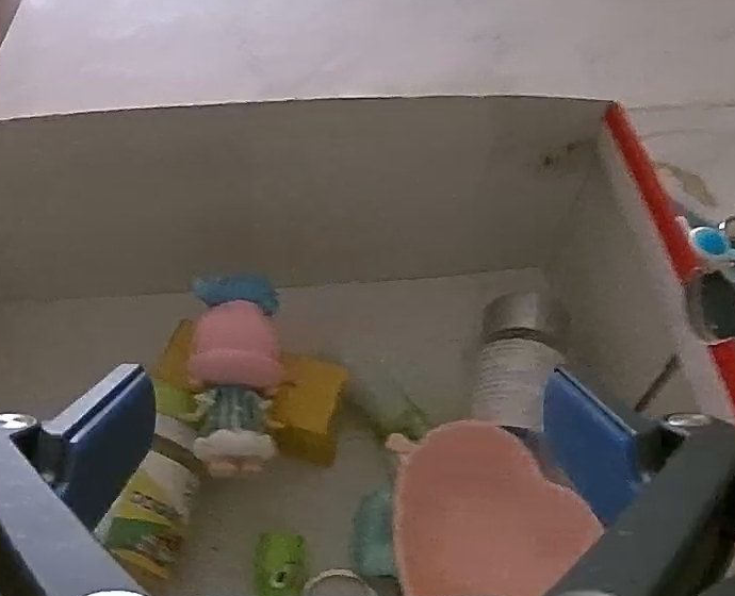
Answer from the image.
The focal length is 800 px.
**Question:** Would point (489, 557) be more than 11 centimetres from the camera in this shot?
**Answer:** yes

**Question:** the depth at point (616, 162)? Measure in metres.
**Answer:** approx. 0.296 metres

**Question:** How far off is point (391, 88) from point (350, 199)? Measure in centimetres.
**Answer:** approx. 15.2 centimetres

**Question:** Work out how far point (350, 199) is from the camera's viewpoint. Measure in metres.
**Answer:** approx. 0.321 metres

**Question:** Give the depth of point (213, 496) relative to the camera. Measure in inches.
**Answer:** approx. 11.7 inches

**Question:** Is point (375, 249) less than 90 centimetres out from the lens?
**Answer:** yes

